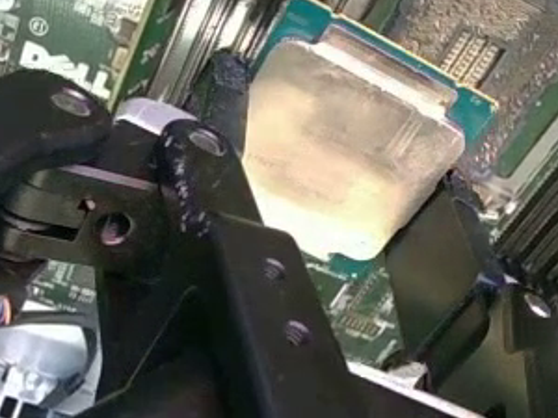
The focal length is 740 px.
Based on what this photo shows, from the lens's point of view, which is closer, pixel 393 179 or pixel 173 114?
pixel 173 114

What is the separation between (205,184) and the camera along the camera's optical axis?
0.102m

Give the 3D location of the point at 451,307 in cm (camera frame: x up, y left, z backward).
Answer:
(-1.7, -3.0, -12.9)

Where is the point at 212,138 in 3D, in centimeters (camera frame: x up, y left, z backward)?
(1.1, 1.0, -11.6)

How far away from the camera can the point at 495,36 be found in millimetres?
196

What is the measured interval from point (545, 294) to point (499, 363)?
0.472 feet

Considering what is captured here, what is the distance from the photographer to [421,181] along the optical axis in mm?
146

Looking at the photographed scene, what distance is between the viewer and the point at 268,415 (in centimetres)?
6.7

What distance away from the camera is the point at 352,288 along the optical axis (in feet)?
0.836

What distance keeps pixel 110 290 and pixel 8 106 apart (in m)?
0.030

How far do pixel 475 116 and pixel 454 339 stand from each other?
0.045 meters

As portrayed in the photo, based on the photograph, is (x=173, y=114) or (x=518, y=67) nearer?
(x=173, y=114)

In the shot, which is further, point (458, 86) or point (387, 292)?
point (387, 292)

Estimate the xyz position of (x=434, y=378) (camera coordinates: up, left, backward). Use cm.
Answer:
(-2.8, -2.6, -12.3)

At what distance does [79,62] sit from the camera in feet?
0.680

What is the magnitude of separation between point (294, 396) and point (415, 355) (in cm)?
6.5

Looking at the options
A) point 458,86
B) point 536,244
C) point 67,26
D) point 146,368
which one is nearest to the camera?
point 146,368

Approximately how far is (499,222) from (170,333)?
165 millimetres

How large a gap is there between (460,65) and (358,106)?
7.6cm

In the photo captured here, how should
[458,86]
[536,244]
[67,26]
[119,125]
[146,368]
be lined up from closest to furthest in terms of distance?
[146,368] → [119,125] → [458,86] → [67,26] → [536,244]

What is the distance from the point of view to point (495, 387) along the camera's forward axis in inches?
4.02

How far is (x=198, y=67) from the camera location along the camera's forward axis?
0.204 m

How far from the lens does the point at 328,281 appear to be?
0.252 metres
